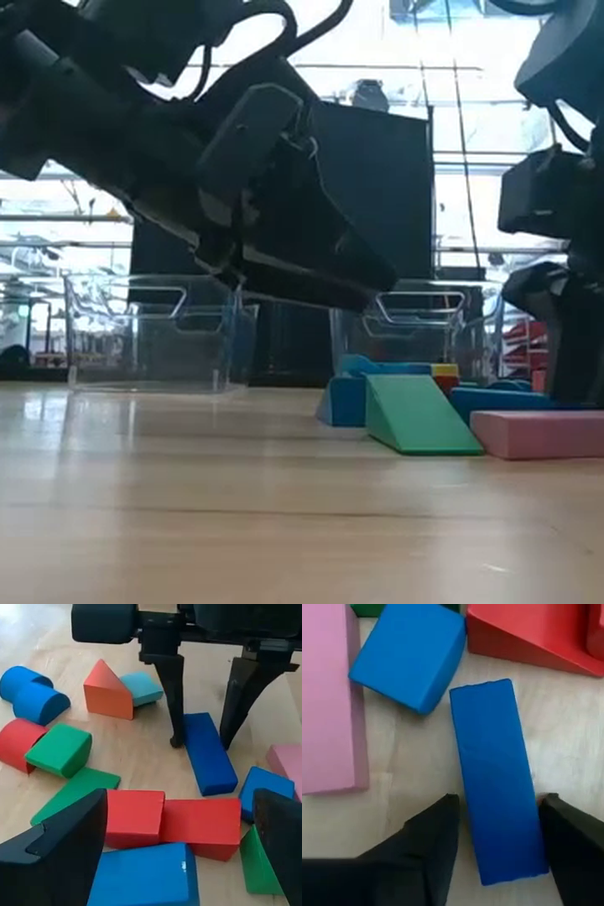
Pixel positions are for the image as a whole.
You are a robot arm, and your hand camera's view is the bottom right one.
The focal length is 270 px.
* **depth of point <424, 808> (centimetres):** 11
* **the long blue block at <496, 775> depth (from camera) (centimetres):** 10
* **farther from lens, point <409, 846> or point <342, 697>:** point <342, 697>
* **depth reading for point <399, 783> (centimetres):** 11
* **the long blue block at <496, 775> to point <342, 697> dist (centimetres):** 6
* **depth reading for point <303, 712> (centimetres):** 10
